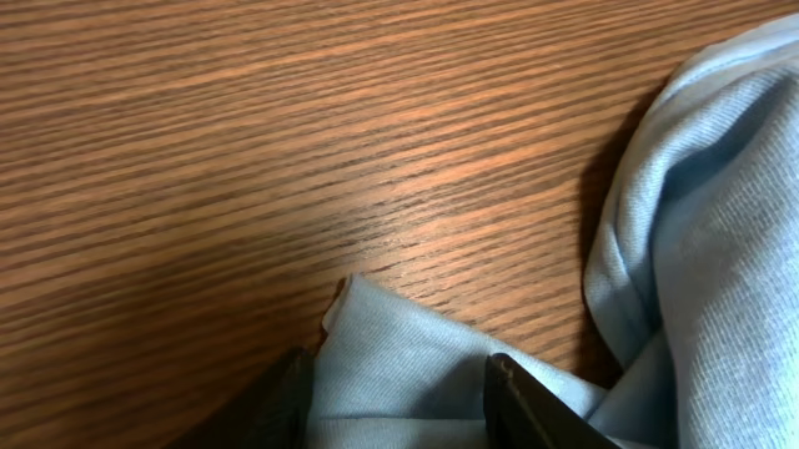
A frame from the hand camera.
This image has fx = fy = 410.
Operator: What's the depth to the shirt at (x=412, y=362)? I need it in cm.
Robot: 9.9 cm
Operator: What side-to-side motion aligns the claw with the shirt at (x=412, y=362)? I need it in cm.
Robot: 0.4 cm right
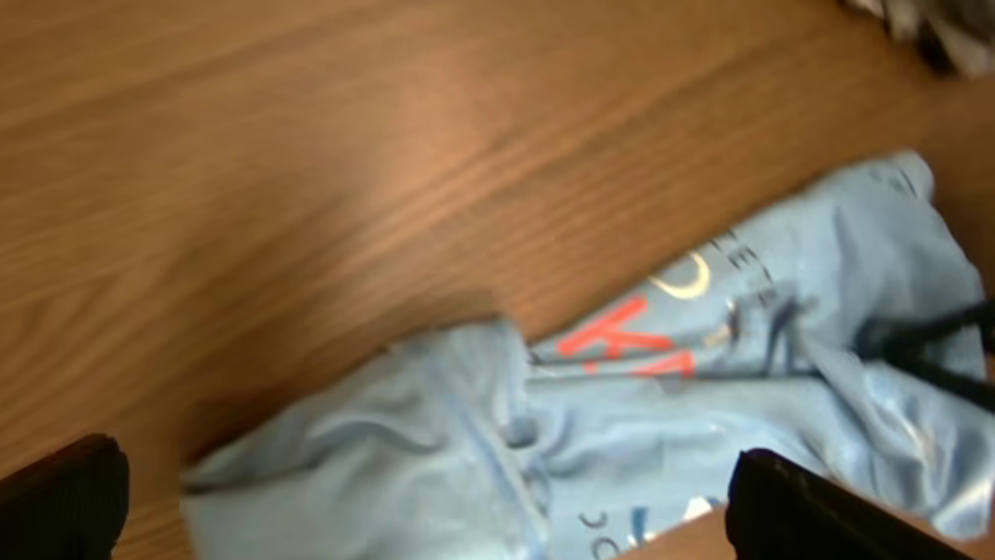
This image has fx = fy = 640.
Operator: What's the depth to the T-shirt at (x=625, y=422)? I need it in cm.
Robot: 34.8 cm
Operator: What side-to-side motion aligns the claw with the T-shirt at (x=625, y=422)? I need it in cm.
Robot: 10.7 cm right
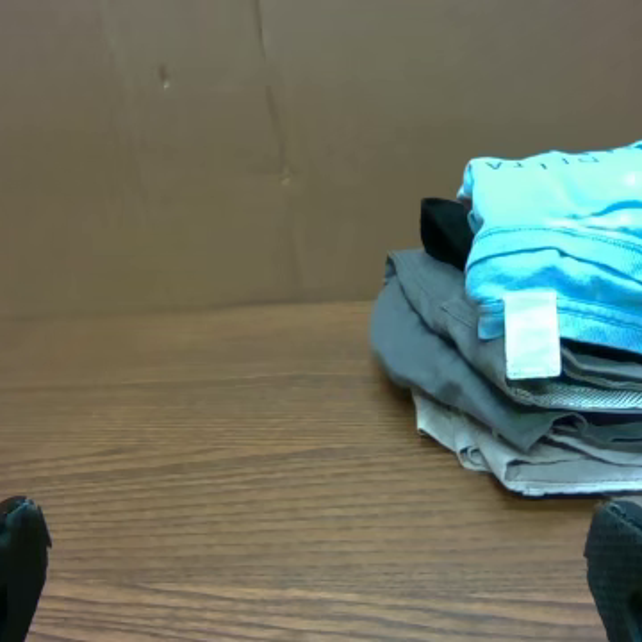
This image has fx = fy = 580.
Operator: What's the depth to the small black cloth at (x=443, y=222)? I need it in cm.
Robot: 45.6 cm
Operator: What side-to-side motion aligns the claw with the beige garment at (x=607, y=468)? I need it in cm.
Robot: 16.3 cm right
